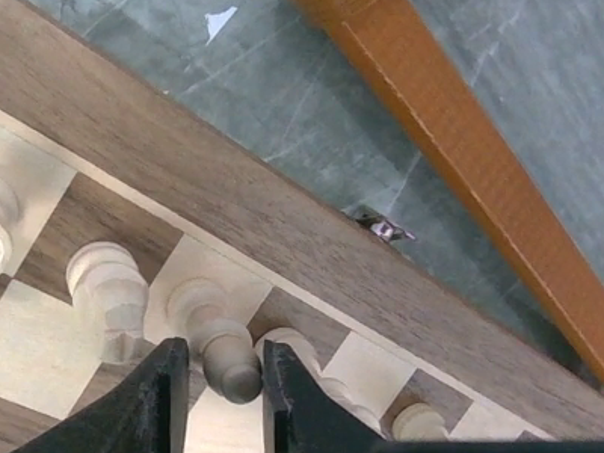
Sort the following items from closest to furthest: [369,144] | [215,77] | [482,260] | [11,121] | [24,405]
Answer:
[11,121] → [24,405] → [215,77] → [369,144] → [482,260]

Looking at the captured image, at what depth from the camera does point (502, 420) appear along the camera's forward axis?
23.6 cm

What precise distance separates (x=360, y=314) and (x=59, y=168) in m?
0.10

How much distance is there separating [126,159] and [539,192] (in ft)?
0.48

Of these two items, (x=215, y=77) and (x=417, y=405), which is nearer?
(x=215, y=77)

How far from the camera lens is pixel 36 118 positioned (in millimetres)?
142

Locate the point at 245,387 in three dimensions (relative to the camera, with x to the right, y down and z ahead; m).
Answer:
(-0.012, 0.034, 0.138)

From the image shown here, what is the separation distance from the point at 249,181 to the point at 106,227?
0.04 meters

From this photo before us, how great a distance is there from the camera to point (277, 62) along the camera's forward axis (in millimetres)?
188

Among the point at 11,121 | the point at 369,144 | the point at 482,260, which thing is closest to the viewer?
the point at 11,121

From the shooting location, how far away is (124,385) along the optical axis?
108 millimetres

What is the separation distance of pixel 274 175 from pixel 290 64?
0.04 meters

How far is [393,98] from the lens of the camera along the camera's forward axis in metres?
0.18

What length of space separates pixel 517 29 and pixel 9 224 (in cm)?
16.1

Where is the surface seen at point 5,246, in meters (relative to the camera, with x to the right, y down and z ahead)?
(-0.055, 0.004, 0.118)

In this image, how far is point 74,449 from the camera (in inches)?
3.14

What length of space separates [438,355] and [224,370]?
0.10m

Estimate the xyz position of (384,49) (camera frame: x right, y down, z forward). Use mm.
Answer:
(20, -45, 172)

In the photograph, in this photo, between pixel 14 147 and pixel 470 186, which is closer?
pixel 14 147

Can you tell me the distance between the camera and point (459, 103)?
18.9cm

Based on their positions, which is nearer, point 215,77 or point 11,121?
point 11,121

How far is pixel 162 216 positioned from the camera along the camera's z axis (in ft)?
0.53

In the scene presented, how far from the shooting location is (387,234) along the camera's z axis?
0.661ft
